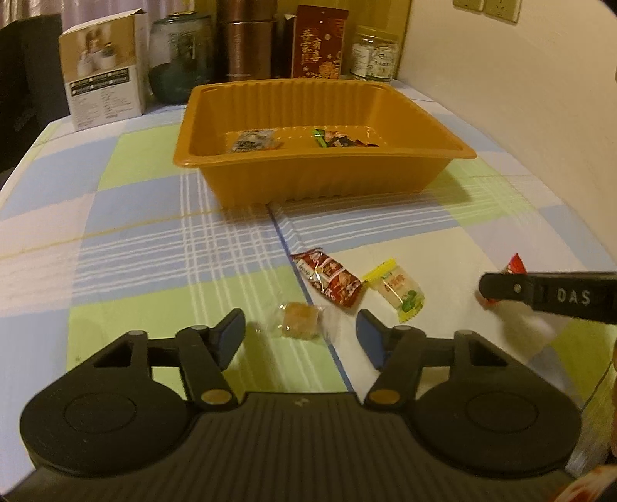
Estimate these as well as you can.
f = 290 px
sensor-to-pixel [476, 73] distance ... 42.7 centimeters
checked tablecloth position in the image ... [135, 239]
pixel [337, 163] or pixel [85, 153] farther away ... pixel [85, 153]
